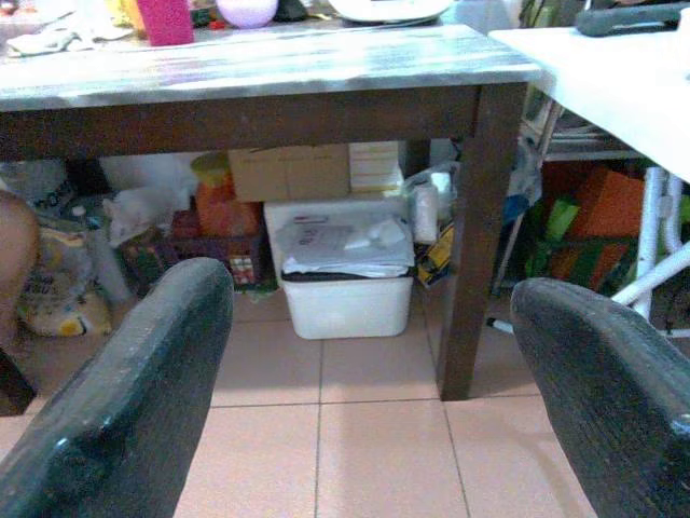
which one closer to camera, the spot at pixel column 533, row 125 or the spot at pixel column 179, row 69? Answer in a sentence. The spot at pixel column 179, row 69 is nearer the lens.
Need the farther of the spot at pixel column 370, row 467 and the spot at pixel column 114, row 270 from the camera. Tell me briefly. the spot at pixel column 114, row 270
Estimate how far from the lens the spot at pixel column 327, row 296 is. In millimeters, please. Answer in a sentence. Its depth is about 1046 millimetres.
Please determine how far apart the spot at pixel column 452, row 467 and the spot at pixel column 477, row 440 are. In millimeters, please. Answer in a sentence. That's roughly 82 millimetres.
